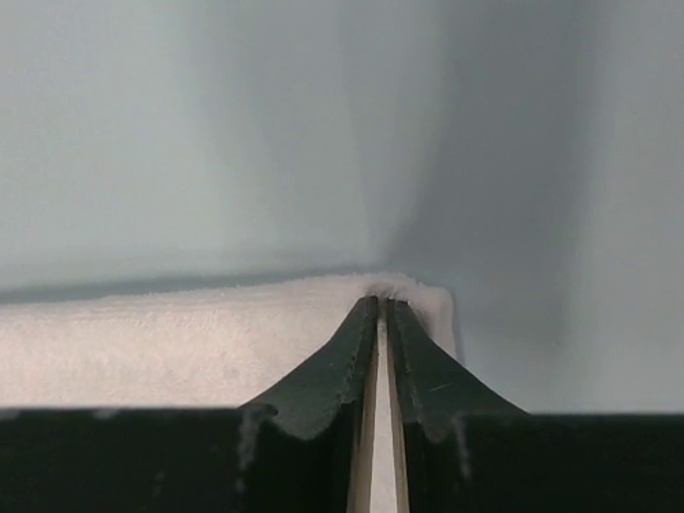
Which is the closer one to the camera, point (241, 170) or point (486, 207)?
point (486, 207)

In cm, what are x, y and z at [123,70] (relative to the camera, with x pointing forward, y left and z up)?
(18.6, 7.4, 6.3)

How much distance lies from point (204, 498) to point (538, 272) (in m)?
0.133

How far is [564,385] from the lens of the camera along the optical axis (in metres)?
0.157

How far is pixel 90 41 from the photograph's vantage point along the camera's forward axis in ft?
0.617

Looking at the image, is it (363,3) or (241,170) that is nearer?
(363,3)

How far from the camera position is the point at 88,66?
0.629 feet

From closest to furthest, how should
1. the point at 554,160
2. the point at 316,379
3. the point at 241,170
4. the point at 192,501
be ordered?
the point at 192,501, the point at 316,379, the point at 554,160, the point at 241,170

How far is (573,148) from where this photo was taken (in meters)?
0.137

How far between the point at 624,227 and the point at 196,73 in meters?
0.138

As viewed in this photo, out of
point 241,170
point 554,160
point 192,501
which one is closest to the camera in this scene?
point 192,501

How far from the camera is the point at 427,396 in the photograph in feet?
0.289

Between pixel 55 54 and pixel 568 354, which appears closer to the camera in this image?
pixel 568 354

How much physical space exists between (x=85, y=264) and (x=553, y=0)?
194 millimetres

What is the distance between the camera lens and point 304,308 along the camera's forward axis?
0.574ft

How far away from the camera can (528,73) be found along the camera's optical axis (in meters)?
0.137

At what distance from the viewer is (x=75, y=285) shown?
0.228m

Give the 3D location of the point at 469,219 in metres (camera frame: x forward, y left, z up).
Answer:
(0.154, -0.038, 0.011)

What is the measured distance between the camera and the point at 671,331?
0.460 ft

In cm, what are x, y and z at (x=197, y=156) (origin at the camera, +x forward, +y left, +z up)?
(18.5, 4.9, 3.4)

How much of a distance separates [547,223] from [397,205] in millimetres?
44

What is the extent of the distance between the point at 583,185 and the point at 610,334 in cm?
4.4

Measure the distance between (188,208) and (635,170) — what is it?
0.144m
